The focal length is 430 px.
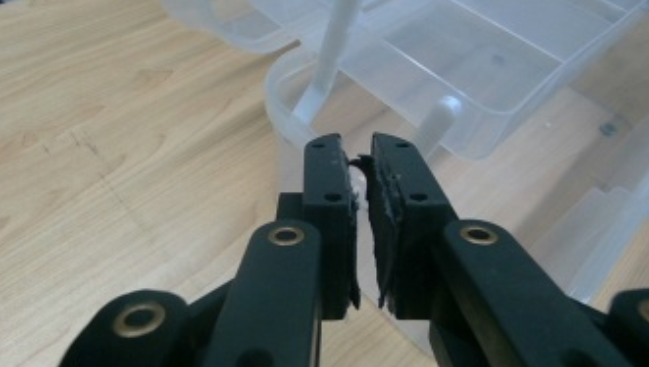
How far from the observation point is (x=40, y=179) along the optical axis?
299 mm

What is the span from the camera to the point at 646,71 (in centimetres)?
44.0

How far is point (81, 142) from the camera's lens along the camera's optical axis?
0.320 meters

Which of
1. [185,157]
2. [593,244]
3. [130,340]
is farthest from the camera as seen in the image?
[185,157]

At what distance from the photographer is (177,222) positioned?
0.288 m

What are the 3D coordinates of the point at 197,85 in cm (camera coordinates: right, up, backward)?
(-11.0, 8.5, -36.7)

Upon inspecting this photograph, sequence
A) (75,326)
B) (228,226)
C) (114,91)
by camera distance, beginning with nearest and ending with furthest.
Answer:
(75,326), (228,226), (114,91)

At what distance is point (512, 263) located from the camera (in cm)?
6.7

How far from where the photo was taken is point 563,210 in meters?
0.323

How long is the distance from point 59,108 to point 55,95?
0.71 inches

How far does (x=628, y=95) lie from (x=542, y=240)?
8.67 inches

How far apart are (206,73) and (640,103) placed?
1.356 feet

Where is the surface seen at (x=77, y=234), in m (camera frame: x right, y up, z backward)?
(-0.161, -0.033, -0.277)

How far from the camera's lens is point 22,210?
0.930ft

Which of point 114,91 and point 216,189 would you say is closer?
point 216,189

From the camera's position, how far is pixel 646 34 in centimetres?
48.2

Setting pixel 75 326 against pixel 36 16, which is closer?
pixel 75 326

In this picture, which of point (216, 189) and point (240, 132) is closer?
point (216, 189)

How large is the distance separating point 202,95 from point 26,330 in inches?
8.22

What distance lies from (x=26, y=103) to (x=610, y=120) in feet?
1.660

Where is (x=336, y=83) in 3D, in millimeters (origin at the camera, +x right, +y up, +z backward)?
(11, 90, -382)

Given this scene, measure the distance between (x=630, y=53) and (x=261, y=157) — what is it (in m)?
0.421

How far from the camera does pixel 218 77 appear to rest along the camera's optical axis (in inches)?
14.77
